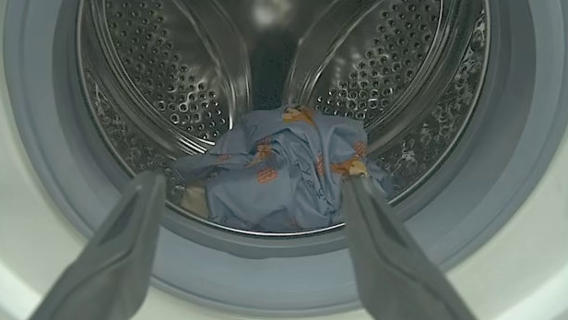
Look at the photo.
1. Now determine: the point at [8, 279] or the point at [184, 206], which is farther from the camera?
point at [184, 206]
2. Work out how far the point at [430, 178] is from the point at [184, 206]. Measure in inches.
8.6
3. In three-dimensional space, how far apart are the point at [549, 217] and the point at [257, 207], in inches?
9.3
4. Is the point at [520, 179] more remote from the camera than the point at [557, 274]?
no
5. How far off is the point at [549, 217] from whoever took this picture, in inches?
12.5
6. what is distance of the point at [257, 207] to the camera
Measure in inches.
16.9
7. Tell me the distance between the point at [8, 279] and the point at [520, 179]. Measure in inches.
14.4
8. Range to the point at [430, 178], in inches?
14.4
